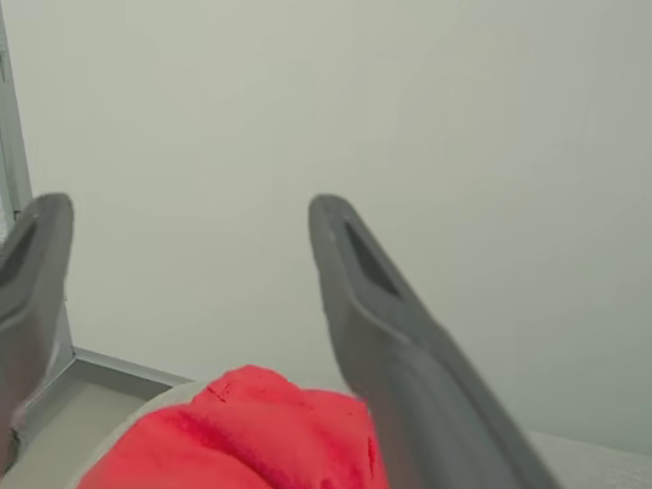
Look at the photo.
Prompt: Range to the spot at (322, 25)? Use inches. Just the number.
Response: 22.2

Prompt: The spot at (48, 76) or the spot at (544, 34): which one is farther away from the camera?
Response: spot at (48, 76)

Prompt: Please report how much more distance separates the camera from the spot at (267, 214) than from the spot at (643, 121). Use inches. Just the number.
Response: 5.4

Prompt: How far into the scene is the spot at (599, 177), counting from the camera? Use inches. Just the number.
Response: 22.3

